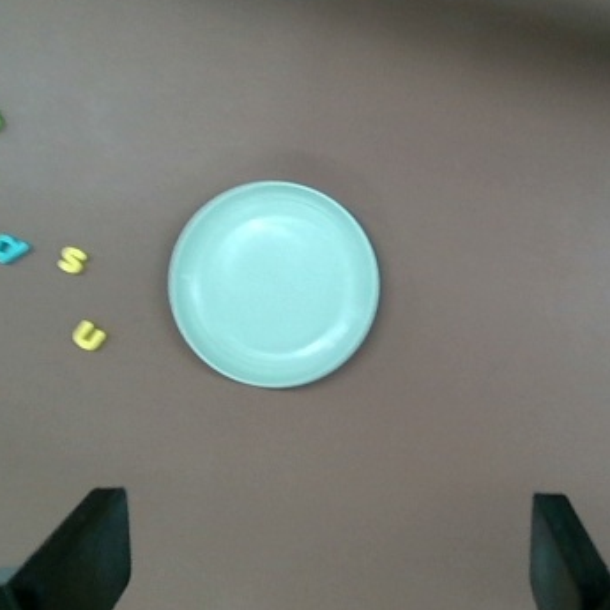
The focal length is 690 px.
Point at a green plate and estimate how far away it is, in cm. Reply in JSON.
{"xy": [273, 273], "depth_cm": 67.9}
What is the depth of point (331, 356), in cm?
67.0
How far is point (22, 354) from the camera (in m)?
0.669
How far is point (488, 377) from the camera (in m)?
0.696
